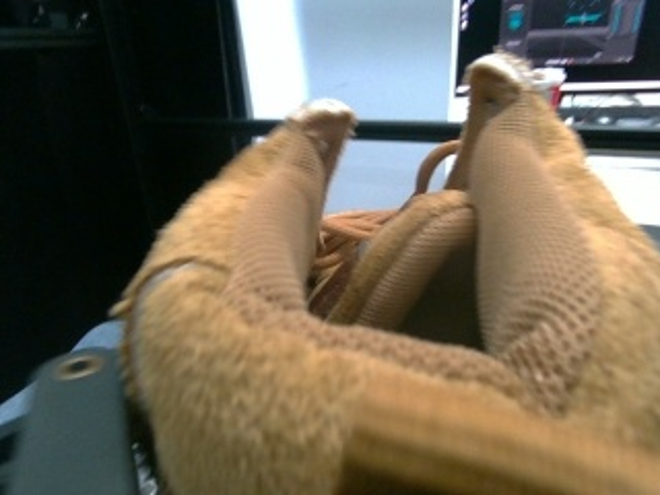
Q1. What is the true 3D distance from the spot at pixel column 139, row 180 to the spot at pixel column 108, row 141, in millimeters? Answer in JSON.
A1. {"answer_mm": 141}

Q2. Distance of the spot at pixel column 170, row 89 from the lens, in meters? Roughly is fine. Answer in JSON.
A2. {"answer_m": 1.25}

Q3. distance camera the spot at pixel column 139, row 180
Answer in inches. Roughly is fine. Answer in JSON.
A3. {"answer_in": 50}

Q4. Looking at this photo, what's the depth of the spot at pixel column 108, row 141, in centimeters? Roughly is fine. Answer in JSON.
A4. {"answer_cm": 128}

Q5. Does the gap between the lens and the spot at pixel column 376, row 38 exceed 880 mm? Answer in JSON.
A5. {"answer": true}

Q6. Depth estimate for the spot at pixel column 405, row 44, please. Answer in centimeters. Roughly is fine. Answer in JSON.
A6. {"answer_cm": 140}

